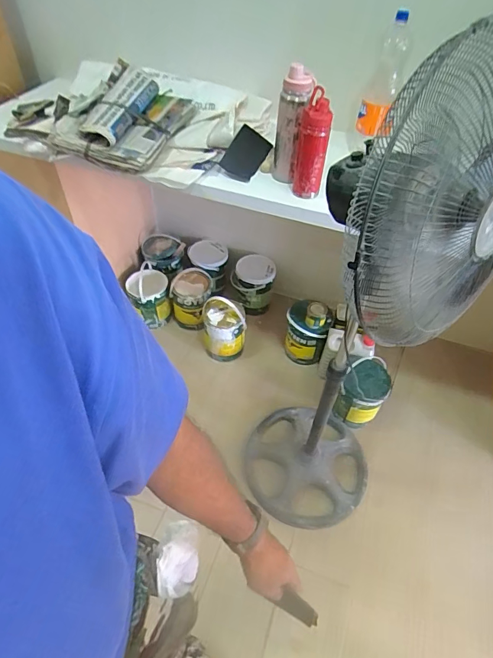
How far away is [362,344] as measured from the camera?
1437 mm

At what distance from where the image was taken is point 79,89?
49.33 inches

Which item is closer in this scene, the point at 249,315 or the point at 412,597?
the point at 412,597

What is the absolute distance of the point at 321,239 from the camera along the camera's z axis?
5.245 feet

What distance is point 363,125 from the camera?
117.1 cm

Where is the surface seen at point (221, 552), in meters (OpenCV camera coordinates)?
(-0.076, 0.674, 1.218)

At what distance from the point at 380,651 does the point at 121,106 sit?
1593 mm

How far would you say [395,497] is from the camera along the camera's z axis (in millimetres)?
1340

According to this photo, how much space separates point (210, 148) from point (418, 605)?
1.404 metres

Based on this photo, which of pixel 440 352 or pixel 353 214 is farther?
pixel 440 352

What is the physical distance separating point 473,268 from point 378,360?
83.7cm

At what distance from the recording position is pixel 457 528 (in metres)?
1.292

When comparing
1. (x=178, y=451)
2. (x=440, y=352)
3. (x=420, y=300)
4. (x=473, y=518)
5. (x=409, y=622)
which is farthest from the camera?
(x=440, y=352)

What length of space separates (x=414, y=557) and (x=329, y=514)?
285 mm

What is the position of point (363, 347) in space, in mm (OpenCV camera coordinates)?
(416, 64, 1438)

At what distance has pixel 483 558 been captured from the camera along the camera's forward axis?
1240 millimetres

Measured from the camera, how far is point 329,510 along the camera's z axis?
124.9 centimetres

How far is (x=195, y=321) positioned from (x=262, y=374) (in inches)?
13.82

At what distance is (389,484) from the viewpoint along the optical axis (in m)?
1.363

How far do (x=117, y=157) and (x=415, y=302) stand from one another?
822 millimetres

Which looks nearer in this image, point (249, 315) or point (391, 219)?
point (391, 219)

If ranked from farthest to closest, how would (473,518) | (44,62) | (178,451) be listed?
(44,62) → (473,518) → (178,451)

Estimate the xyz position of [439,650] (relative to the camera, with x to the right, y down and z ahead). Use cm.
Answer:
(52.0, 86.3, 108.6)
